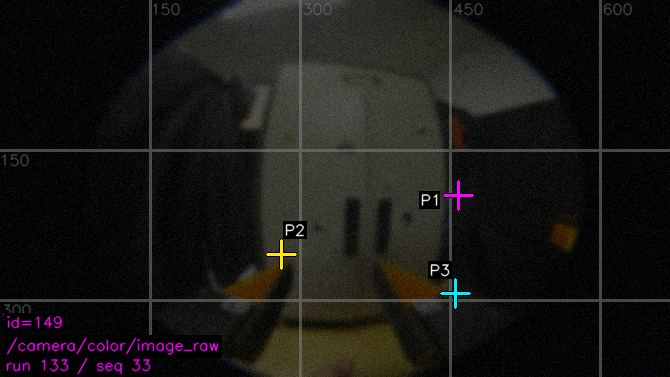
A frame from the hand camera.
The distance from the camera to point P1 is 85.2 centimetres.
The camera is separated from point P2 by 37.4 centimetres.
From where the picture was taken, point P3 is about 6.2 centimetres away.
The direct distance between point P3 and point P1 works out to 106.4 centimetres.
